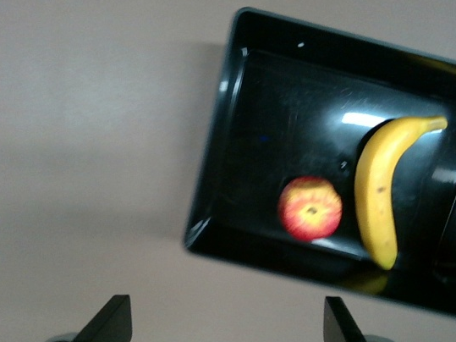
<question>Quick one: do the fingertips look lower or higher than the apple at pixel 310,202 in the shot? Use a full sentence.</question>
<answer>In the shot, the fingertips appear lower than the apple at pixel 310,202.</answer>
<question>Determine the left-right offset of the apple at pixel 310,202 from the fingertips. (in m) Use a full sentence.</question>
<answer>The sideways correction needed to align the end effector with the apple at pixel 310,202 is 0.076 meters right.</answer>
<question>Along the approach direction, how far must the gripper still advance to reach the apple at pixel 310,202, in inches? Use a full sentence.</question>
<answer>The fingertips would come level with the apple at pixel 310,202 after a forward move of 7.5 inches.</answer>
